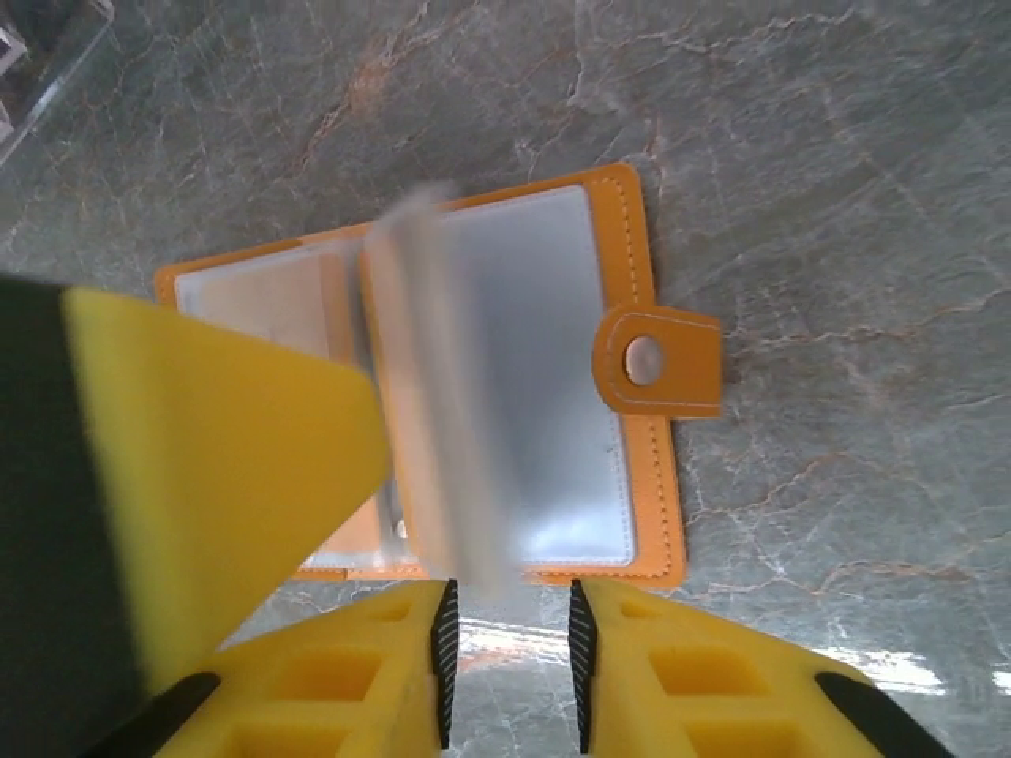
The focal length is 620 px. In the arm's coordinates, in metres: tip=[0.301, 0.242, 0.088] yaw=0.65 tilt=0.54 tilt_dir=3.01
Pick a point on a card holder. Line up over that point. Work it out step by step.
Card holder: at (548, 256)
Spot straight below the gripper: (615, 495)
Offset right in the image ~ -0.017 m
Offset up in the image ~ 0.059 m
Image right, in the arm's axes = (cos(yaw), sin(yaw)) = (cos(0.65), sin(0.65)) = (0.796, 0.605)
Image up, in the arm's axes = (-sin(yaw), cos(yaw)) = (-0.605, 0.796)
Move = offset right * image right + offset up * image up = -0.017 * (0.796, 0.605) + 0.059 * (-0.605, 0.796) = (-0.049, 0.037) m
New position = tip + move = (0.301, 0.242) + (-0.049, 0.037) = (0.252, 0.279) m
Distance to move = sqrt((-0.049)**2 + 0.037**2) = 0.061 m
Lined up before the move (within 0.02 m)? 0.061 >= 0.02, so no
